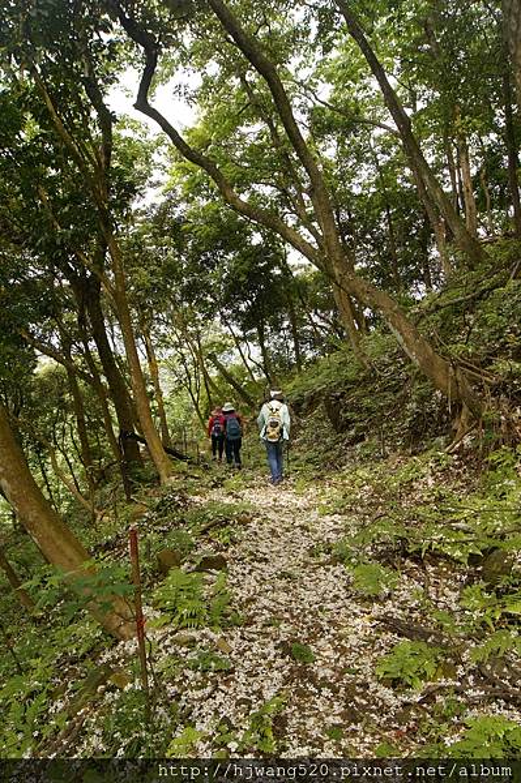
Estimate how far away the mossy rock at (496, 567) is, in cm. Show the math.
Opposite edges: (496, 549), (496, 585)
Real size ≈ 32.7 cm
Size in the image = 585 - 549 = 36 px
Focal length ≈ 520 px
Distance from the camera = focal length · real size / size in the image = 520 · 32.7 / 36 = 472.3 cm
